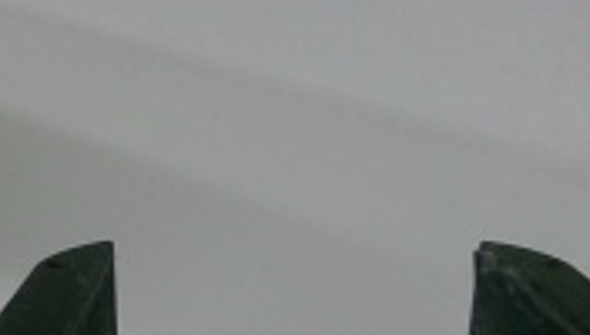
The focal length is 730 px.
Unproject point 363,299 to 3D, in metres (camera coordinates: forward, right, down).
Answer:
(0.210, 0.019, 0.038)

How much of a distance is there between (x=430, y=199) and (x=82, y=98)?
0.466 feet

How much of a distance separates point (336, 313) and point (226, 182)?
6.8 centimetres

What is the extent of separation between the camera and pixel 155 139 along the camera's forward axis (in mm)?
269

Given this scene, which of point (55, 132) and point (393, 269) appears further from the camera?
point (55, 132)

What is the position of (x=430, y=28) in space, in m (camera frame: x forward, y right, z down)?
(0.340, 0.059, -0.061)

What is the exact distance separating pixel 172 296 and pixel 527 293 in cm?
13.8

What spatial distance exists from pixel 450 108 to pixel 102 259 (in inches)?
8.53

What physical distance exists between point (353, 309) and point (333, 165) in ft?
0.218

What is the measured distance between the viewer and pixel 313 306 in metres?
0.207

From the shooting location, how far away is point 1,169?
0.827ft

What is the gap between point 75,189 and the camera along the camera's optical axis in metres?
0.245

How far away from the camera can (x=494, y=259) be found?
0.313 feet

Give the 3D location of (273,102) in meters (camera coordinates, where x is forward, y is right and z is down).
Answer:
(0.290, -0.009, -0.025)

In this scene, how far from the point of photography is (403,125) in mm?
280

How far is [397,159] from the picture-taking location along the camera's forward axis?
263 mm

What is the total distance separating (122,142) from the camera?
0.878 feet

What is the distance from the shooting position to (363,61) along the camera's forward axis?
31.6 centimetres

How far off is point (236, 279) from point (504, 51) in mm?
172
